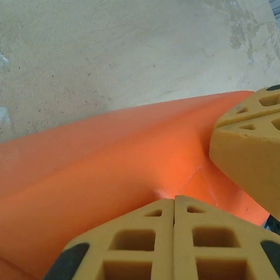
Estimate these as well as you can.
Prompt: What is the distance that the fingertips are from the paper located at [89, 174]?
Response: about 1.2 inches

